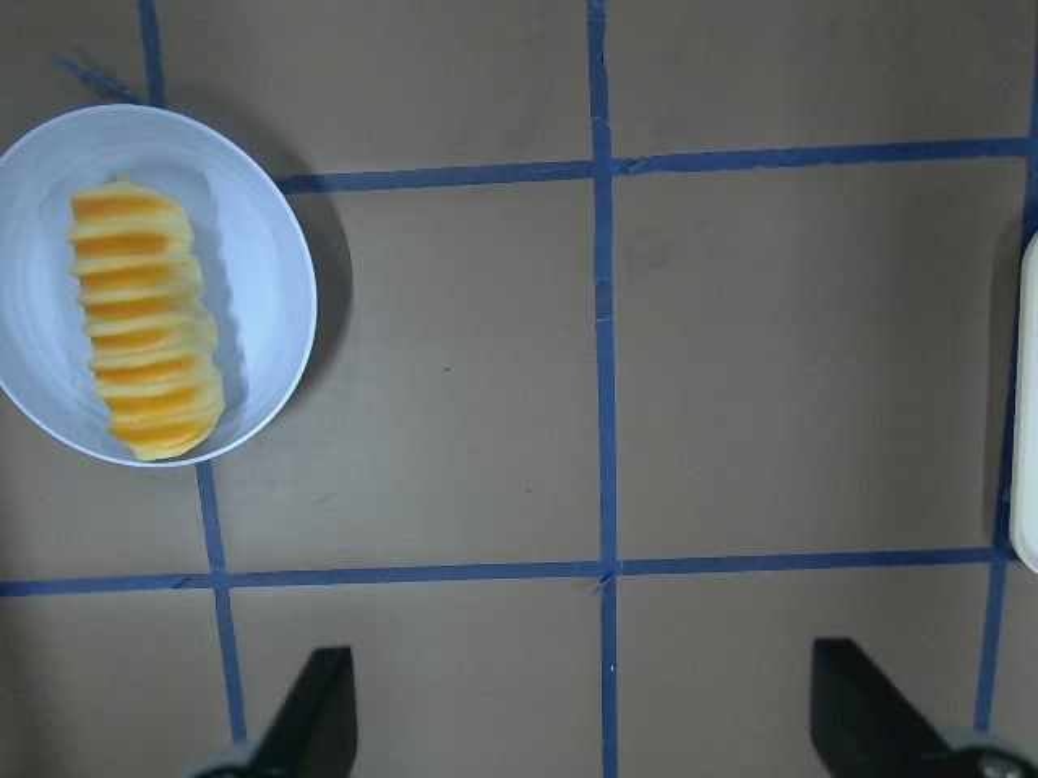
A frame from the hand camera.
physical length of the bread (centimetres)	15
